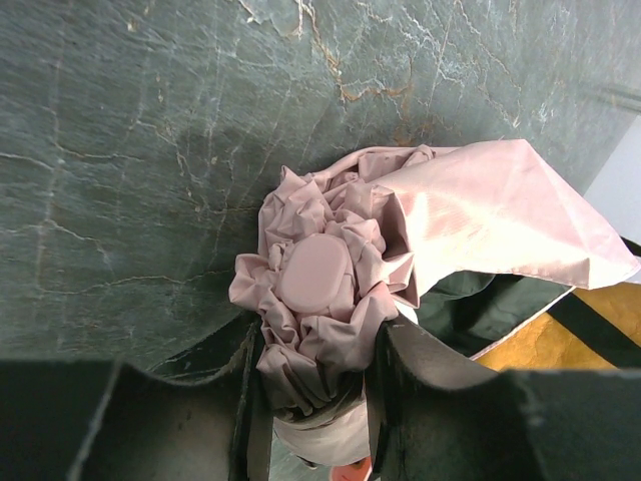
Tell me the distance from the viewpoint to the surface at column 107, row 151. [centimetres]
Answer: 8.6 cm or so.
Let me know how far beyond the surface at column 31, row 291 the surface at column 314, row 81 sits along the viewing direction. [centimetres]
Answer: Approximately 2.9 cm.
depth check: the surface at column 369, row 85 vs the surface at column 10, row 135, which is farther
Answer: The farther one is the surface at column 369, row 85.
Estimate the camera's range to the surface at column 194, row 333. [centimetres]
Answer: Close to 13.6 cm.
